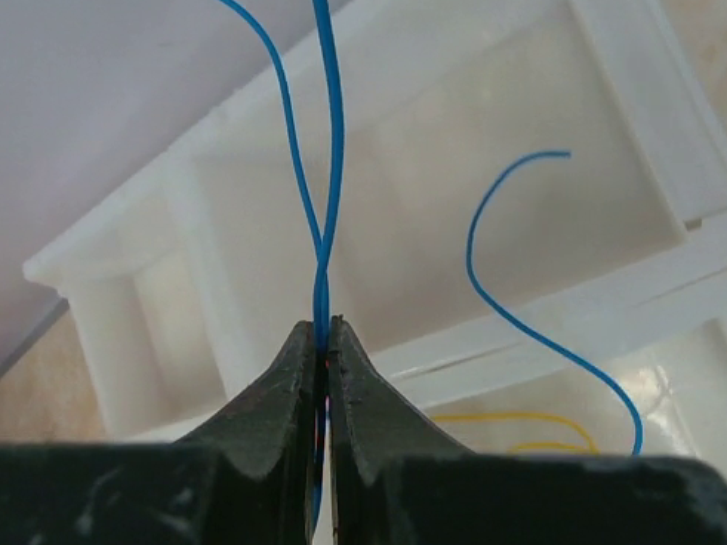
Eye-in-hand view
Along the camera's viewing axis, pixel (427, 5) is 0.189 m out.
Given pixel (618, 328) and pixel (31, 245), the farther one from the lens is pixel (31, 245).
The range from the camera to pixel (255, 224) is 0.244 m.
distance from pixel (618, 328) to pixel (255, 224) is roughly 0.148 m
